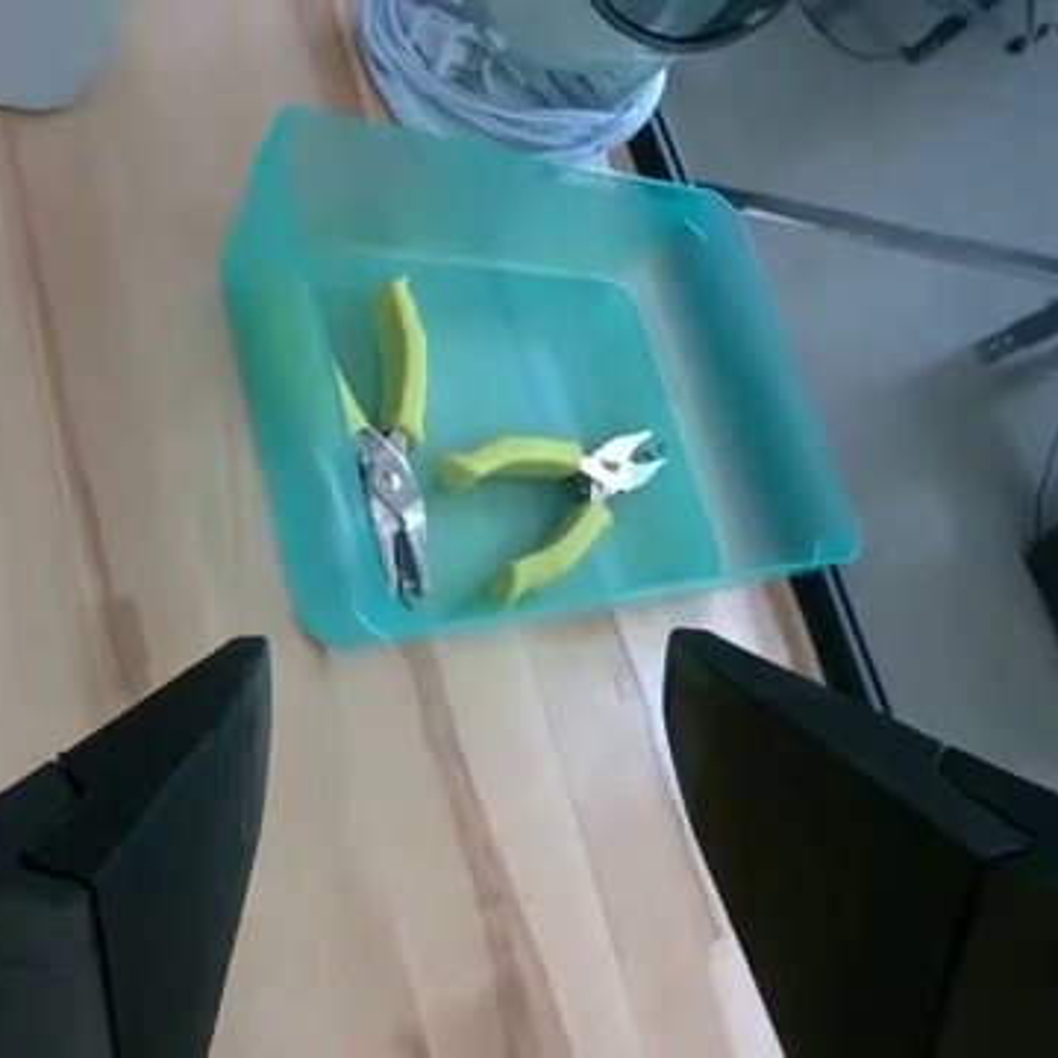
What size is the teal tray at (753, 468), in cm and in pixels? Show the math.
Physical span ≈ 19.3 cm
Edge pixels: (490, 146), (579, 611)
Span in the image = √((579 − 490)² + (611 − 146)²) = 473 px
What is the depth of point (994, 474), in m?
2.513
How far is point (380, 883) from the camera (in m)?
0.318
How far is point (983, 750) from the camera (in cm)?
205.8
